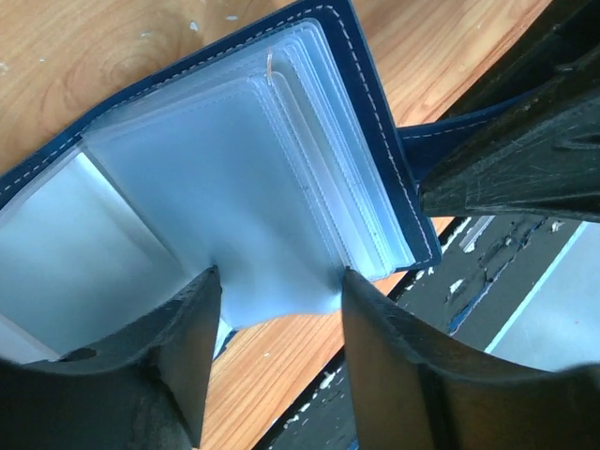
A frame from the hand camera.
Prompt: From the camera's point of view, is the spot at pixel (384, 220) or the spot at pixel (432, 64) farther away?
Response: the spot at pixel (432, 64)

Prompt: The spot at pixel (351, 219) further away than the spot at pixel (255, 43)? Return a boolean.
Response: true

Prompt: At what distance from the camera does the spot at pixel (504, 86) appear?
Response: 10 centimeters

